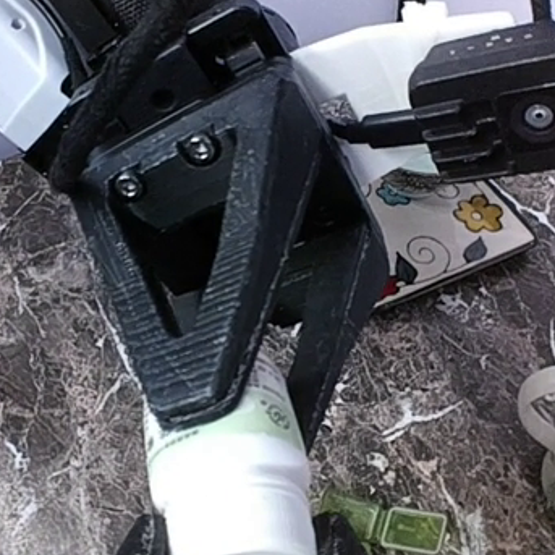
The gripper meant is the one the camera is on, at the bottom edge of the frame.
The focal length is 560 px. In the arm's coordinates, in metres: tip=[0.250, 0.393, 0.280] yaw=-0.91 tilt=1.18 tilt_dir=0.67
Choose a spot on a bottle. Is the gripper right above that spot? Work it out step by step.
Bottle: pixel (230, 507)
Going straight down, the gripper lands at: (240, 538)
Error right in the image ≈ -0.001 m
Error up in the image ≈ 0.001 m
Image right, in the arm's axes = (cos(yaw), sin(yaw)) = (cos(-0.91), sin(-0.91)) = (0.614, -0.790)
Image up, in the arm's axes = (-sin(yaw), cos(yaw)) = (0.790, 0.614)
Move = error right × image right + error up × image up = -0.001 × (0.614, -0.790) + 0.001 × (0.790, 0.614) = (0.000, 0.001) m
Goal = tip + move = (0.250, 0.393) + (0.000, 0.001) = (0.250, 0.394) m
Distance to move = √(0.000² + 0.001²) = 0.001 m
Lined up (within 0.02 m)? 0.001 < 0.02, so yes
